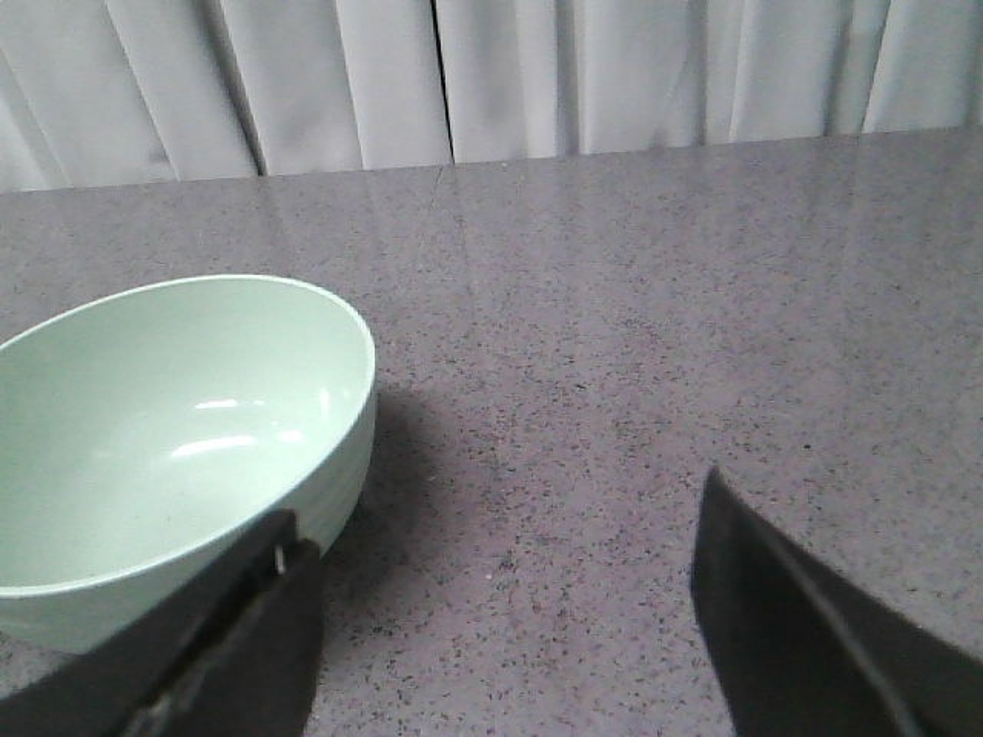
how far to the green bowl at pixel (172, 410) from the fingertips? 34.0 centimeters
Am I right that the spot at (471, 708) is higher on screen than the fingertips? no
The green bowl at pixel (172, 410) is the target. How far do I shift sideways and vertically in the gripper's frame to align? left by 17.4 centimeters; down by 10.3 centimeters
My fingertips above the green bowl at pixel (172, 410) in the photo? no
